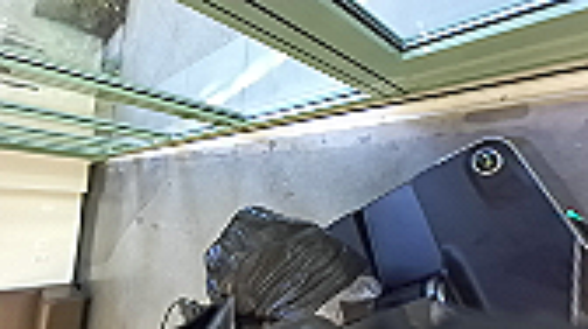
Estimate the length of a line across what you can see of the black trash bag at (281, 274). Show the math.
Physical size ≈ 25.8 cm
Edges: (220, 232), (321, 302)
Size in the image = √((321 - 220)² + (302 - 232)²) = 123 px
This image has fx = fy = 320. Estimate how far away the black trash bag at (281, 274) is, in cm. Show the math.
Depth = focal length · physical size / size in the image = 320 · 25.8 / 123 = 67.1 cm
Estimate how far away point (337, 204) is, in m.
1.25
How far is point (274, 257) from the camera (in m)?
0.64
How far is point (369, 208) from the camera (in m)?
0.91
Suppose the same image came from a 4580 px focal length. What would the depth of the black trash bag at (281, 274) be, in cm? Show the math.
Depth = focal length · physical size / size in the image = 4580 · 25.8 / 123 = 960.7 cm
